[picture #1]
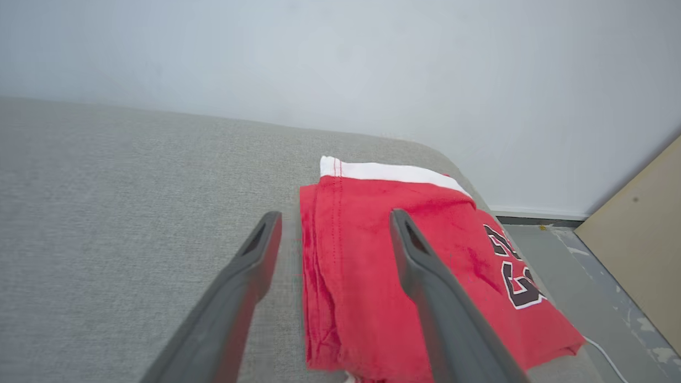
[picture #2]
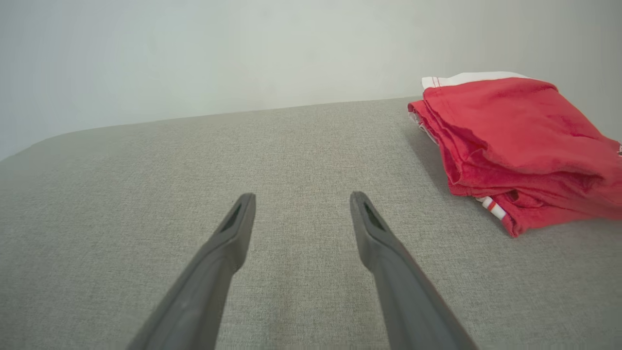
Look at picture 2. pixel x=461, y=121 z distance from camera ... 212 mm
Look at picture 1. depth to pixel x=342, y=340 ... 130 mm
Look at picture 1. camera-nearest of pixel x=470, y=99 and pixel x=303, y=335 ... pixel x=303, y=335
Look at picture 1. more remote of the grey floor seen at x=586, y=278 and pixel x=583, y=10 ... the grey floor seen at x=586, y=278
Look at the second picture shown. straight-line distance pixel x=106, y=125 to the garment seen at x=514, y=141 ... 931 mm
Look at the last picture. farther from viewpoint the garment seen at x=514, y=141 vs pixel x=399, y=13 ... pixel x=399, y=13
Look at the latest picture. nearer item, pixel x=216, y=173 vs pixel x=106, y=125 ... pixel x=216, y=173
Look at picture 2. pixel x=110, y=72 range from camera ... 593 mm
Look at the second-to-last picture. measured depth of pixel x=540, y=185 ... 773 mm
